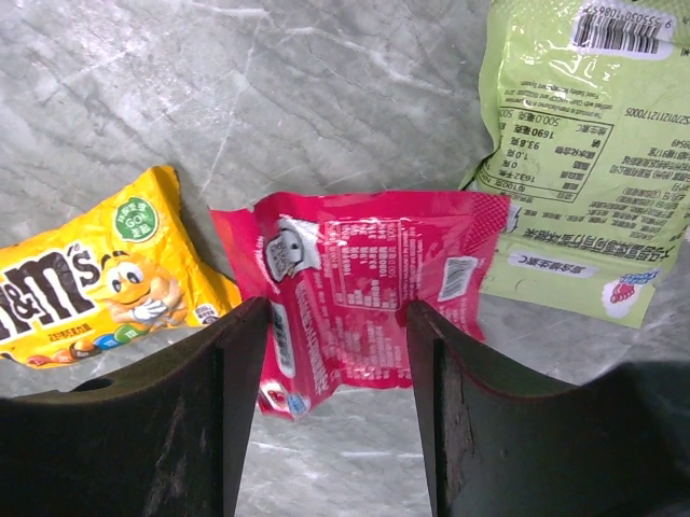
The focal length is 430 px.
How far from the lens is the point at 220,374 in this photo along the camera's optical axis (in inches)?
3.79

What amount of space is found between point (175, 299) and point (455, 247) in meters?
0.102

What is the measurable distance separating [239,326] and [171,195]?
0.218ft

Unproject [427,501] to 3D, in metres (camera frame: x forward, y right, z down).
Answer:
(0.225, 0.040, 0.132)

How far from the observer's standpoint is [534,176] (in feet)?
0.392

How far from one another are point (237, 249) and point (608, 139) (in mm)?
111

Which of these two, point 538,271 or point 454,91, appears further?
point 538,271

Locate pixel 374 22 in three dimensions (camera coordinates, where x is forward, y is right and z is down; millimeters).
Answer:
(123, 6, -68)

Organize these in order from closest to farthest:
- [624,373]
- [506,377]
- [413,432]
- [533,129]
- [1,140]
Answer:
1. [624,373]
2. [506,377]
3. [533,129]
4. [1,140]
5. [413,432]

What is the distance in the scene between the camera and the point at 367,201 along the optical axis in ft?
0.414

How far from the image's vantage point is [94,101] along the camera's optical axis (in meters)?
0.145

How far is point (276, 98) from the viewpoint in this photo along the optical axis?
0.137m

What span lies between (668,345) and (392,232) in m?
0.122

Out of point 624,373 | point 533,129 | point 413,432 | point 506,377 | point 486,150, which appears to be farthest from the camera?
point 413,432

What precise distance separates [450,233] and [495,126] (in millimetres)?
32

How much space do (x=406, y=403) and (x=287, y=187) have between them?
4.40 inches

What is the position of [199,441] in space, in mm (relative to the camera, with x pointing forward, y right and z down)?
(83, -30, 37)

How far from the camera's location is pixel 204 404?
0.086m

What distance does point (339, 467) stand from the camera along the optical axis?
22.1 centimetres

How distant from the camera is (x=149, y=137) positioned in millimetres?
149

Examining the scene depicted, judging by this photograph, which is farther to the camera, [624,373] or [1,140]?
[1,140]

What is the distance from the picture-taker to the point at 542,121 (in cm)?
11.2

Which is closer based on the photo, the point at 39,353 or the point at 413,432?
the point at 39,353
